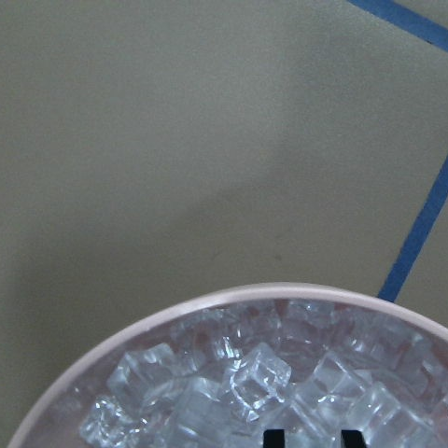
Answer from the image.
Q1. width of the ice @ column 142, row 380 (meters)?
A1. Maybe 0.029 meters.

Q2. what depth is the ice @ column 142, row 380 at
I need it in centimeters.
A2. 18.2 centimeters, roughly.

